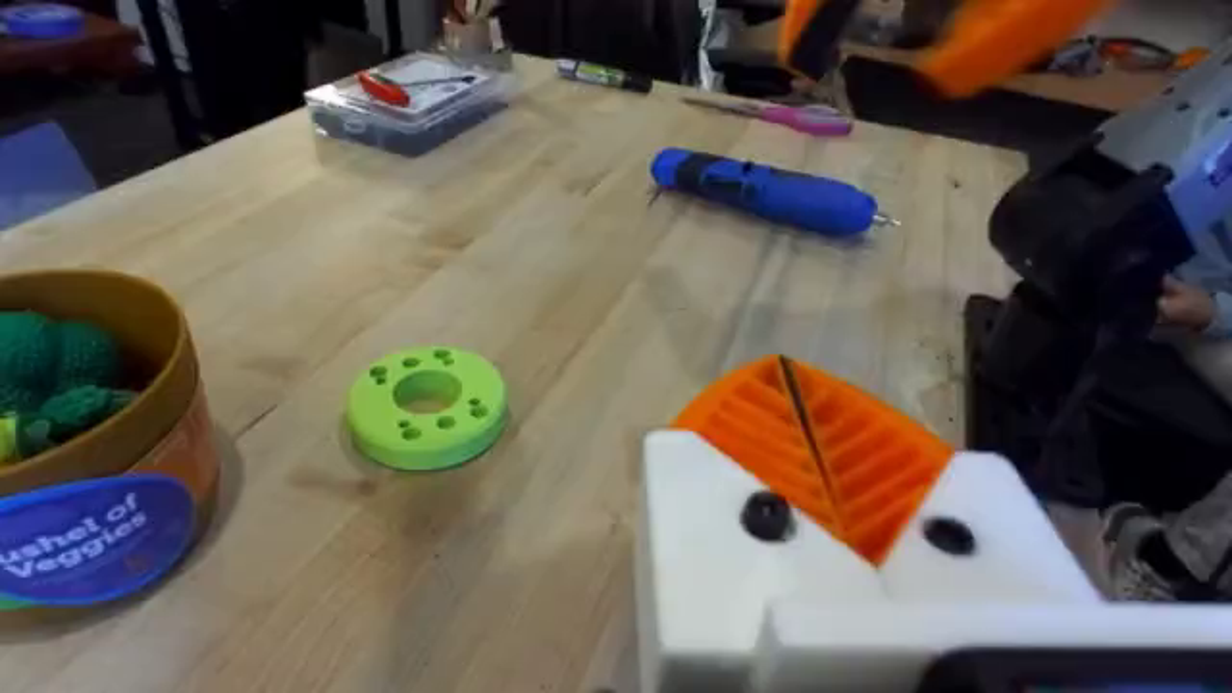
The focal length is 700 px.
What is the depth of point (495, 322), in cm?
48.6
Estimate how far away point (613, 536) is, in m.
0.350
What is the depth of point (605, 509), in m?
0.363
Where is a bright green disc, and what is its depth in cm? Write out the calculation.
Pixel: (426, 403)
Opposite edges: (347, 408), (505, 408)
Apparent size = 505 - 347 = 158 px
Physical size ≈ 8.5 cm
Distance from the camera = focal length · physical size / apparent size = 700 · 8.5 / 158 = 37.7 cm
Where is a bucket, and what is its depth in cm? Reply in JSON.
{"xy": [108, 499], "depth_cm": 25.8}
